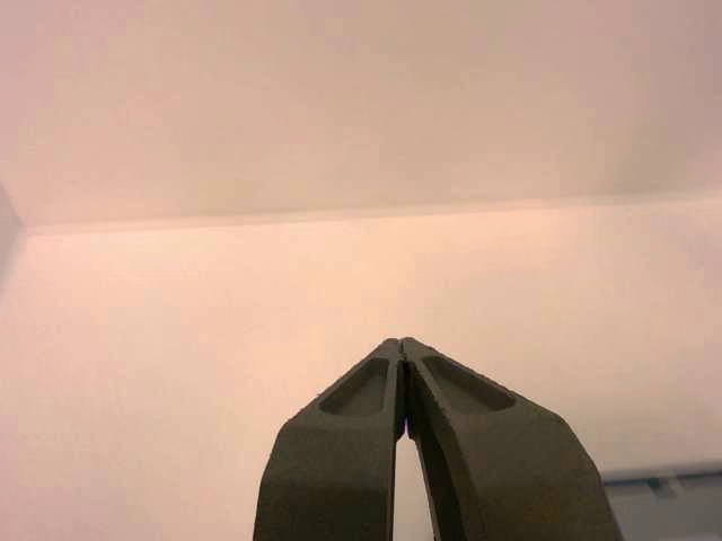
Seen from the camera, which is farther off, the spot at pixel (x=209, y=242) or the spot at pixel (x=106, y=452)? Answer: Of the pair the spot at pixel (x=209, y=242) and the spot at pixel (x=106, y=452), the one farther out is the spot at pixel (x=209, y=242).
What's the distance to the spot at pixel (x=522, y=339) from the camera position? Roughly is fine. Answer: From the look of it, the spot at pixel (x=522, y=339) is 54 centimetres from the camera.
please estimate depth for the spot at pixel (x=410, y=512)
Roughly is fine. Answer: The picture puts the spot at pixel (x=410, y=512) at a depth of 41 centimetres.
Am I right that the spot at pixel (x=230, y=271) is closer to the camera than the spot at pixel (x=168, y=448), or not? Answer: No.
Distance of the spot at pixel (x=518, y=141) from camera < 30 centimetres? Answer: No.
